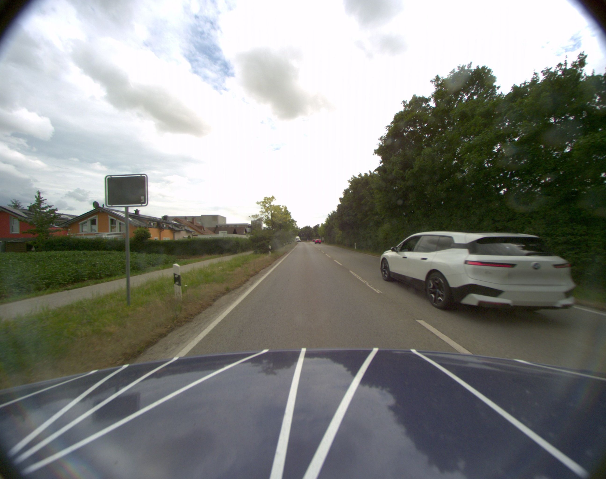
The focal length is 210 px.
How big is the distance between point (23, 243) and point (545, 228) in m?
42.1

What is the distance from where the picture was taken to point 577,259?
2.50 m

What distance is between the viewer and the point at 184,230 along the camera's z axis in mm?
43721

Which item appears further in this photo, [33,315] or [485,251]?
[33,315]

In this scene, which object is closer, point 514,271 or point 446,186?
point 514,271

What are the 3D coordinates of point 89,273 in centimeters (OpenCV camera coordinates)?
(-1020, 153, 1013)

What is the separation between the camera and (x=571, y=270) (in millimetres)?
2530

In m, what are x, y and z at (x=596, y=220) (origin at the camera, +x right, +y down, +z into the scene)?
(8.39, -0.61, 6.10)

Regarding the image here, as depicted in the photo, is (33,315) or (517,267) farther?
(33,315)

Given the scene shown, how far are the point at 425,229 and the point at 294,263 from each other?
8.49 meters

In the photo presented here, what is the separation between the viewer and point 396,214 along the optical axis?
1583 cm

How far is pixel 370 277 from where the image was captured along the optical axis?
343 inches

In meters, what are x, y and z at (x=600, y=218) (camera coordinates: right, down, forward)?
(8.51, -0.68, 6.11)

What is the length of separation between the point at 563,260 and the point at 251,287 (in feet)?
23.3

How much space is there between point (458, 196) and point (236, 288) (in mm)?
10101

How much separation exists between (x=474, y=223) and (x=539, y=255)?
8.07m

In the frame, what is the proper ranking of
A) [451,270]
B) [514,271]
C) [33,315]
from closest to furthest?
[514,271], [451,270], [33,315]

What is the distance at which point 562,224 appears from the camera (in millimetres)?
6423

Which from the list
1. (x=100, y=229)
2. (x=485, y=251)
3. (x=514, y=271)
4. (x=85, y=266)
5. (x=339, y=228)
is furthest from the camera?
(x=339, y=228)

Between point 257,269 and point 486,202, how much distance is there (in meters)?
10.4

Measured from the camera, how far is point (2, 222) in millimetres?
27759

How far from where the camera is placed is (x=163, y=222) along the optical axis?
119ft

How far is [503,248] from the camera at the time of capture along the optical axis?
10.8 feet
